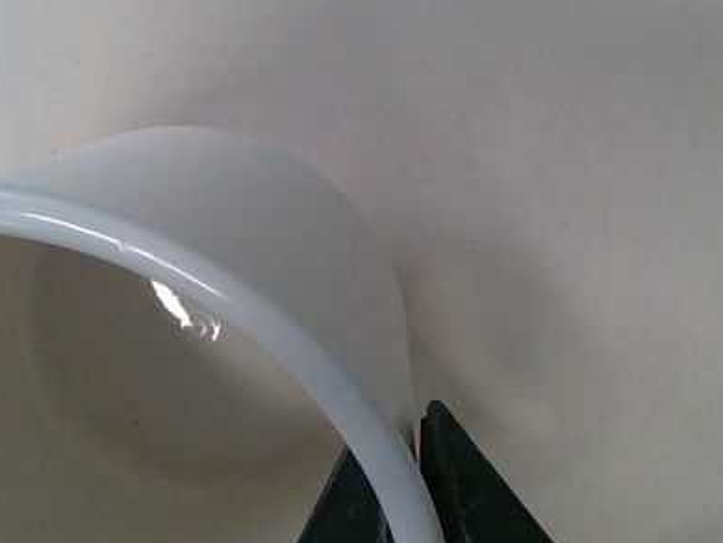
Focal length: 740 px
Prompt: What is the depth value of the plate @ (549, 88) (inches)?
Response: 6.7in

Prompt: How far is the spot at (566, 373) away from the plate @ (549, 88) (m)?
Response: 0.068m

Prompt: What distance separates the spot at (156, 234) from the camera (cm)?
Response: 6.3cm

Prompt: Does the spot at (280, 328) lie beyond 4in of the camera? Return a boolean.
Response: false

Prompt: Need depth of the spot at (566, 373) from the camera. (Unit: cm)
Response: 18.0cm

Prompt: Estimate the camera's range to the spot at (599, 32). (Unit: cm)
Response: 17.0cm

